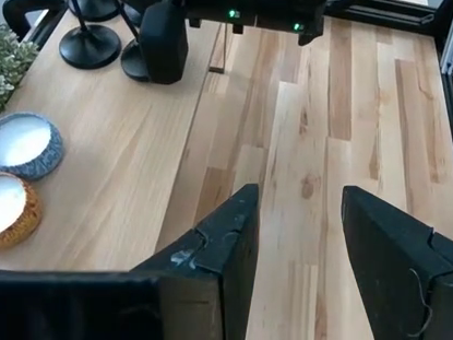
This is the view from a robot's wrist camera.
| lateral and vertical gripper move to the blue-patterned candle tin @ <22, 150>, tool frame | 236 mm to the left; 57 mm down |
